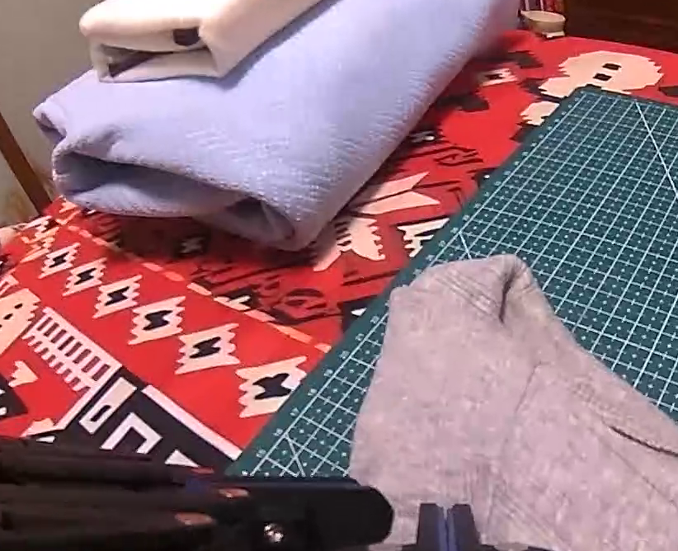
How do the spot at <479, 5> and the spot at <35, 170> compare, which is closer to the camera?
Answer: The spot at <479, 5>.
From the spot at <229, 231>, how far is the spot at <249, 45>? Answer in inches.
Answer: 3.9 inches.
Next: the spot at <33, 339> or the spot at <254, 514>, which is closer to the camera?
Answer: The spot at <254, 514>.
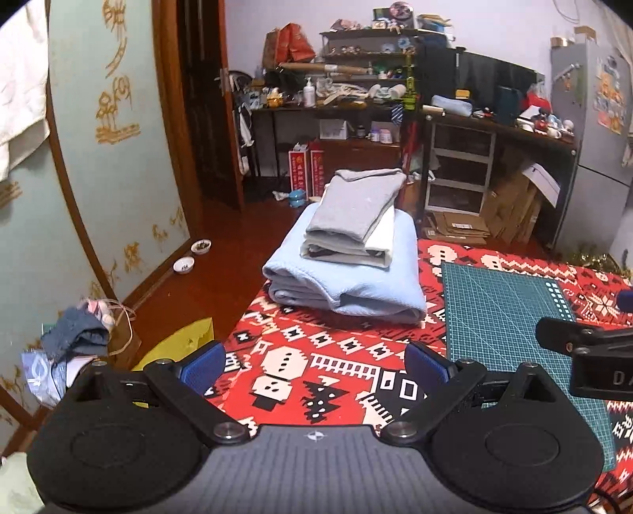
How do the spot at <490, 154> and the spot at <234, 194> compare, which is closer to the camera?
Answer: The spot at <490, 154>.
From the spot at <201, 122>, how far is the spot at <313, 72>? Answer in inches.
Answer: 38.5 inches.
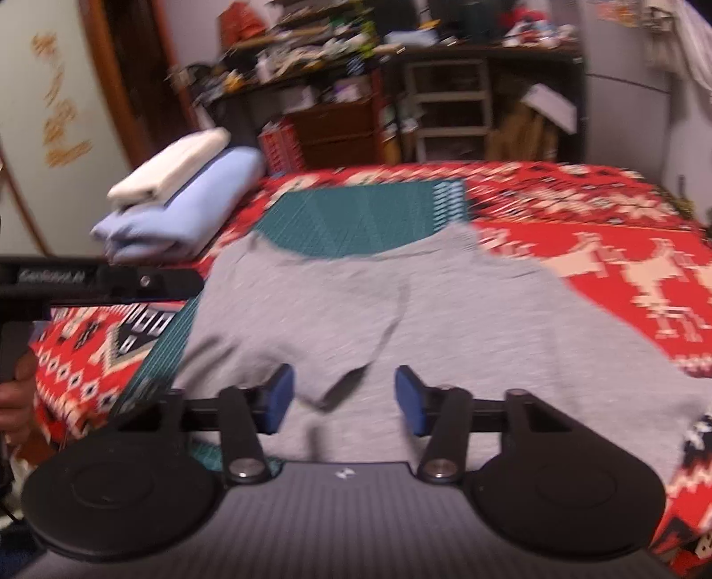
How do the spot at <417, 50> and the spot at <454, 79> compare, which is closer to the camera?
Answer: The spot at <417, 50>.
From the spot at <356, 427>, how far is the spot at <417, 50>? Answer in inches.
Answer: 62.5 inches.
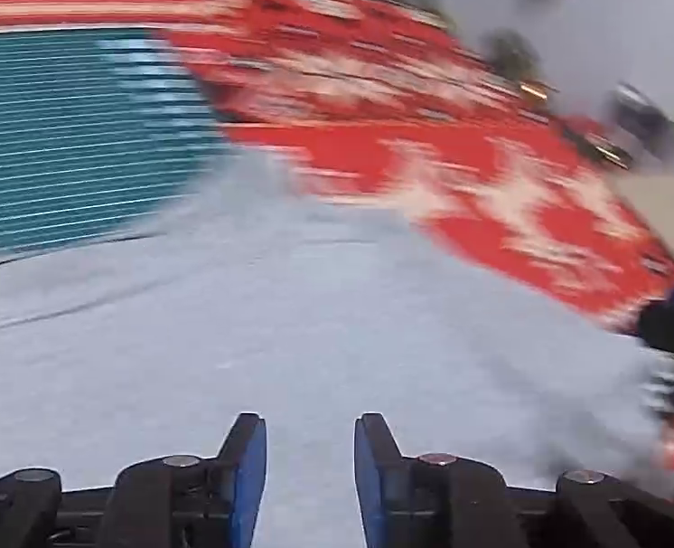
How do the spot at <245, 137> and the spot at <636, 180> compare, which is closer to the camera?
Answer: The spot at <245, 137>.
From the spot at <567, 420>, how far is the spot at <636, 180>? Answer in inches.
Answer: 21.8 inches.
